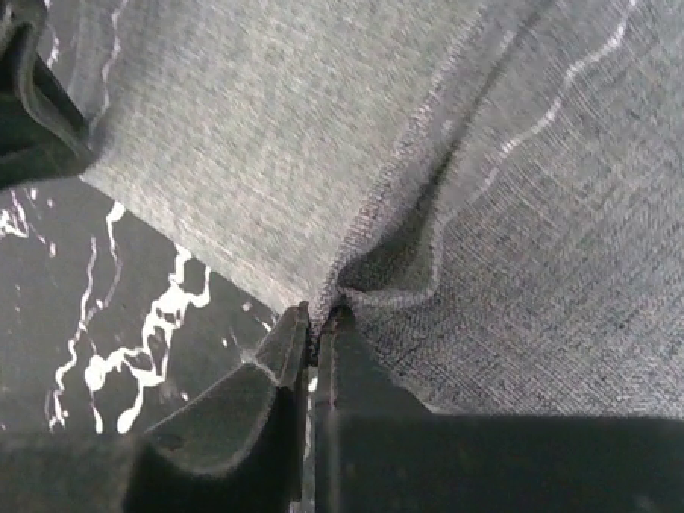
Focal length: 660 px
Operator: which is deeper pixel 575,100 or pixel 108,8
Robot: It would be pixel 108,8.
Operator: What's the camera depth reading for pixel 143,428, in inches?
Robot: Maybe 12in.
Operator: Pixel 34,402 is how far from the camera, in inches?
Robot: Estimated at 14in.
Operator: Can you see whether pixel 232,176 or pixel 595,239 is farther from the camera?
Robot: It's pixel 232,176.
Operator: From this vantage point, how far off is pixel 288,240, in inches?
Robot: Its depth is about 10in.
